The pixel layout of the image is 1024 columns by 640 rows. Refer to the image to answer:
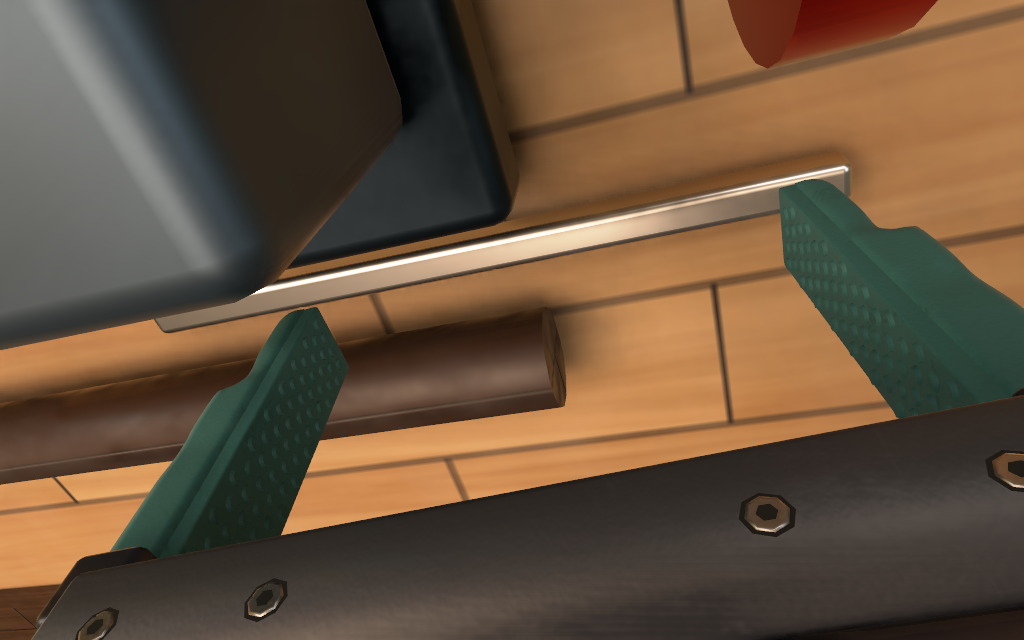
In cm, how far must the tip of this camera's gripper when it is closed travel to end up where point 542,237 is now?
9.6

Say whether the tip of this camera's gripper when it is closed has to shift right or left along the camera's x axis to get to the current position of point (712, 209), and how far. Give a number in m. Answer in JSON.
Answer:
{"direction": "right", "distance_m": 0.066}

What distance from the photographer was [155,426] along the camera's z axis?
293mm

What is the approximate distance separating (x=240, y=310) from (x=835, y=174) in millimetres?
247

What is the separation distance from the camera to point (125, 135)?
95 millimetres

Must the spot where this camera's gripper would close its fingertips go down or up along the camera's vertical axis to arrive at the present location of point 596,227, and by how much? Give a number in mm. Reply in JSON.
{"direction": "up", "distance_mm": 27}

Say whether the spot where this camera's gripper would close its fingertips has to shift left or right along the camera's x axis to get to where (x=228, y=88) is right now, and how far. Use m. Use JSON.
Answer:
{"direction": "left", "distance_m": 0.056}

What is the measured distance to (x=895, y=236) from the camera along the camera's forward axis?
108 millimetres

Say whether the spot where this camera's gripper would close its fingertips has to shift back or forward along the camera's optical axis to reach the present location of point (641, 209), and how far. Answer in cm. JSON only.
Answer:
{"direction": "forward", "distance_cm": 8.3}

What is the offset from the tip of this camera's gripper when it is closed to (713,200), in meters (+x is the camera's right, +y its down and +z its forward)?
(0.066, -0.035, 0.077)

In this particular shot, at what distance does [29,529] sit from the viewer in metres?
0.423

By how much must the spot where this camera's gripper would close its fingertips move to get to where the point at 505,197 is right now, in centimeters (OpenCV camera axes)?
(-1.0, -3.4, 6.3)

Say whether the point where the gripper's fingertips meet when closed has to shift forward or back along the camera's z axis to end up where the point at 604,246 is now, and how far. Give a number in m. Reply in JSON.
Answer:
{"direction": "forward", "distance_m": 0.092}

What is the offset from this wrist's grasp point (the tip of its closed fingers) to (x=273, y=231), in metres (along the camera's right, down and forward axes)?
(-0.051, -0.008, -0.039)

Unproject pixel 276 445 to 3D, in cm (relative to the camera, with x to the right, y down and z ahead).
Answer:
(-4.7, 2.5, 12.5)

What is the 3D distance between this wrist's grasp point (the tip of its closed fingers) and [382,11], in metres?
0.098

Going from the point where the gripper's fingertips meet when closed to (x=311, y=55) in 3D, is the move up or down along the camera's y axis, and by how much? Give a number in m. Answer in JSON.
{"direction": "up", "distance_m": 0.049}

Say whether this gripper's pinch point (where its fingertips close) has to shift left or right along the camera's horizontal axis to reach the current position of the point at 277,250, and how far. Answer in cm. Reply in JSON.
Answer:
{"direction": "left", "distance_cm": 5.1}
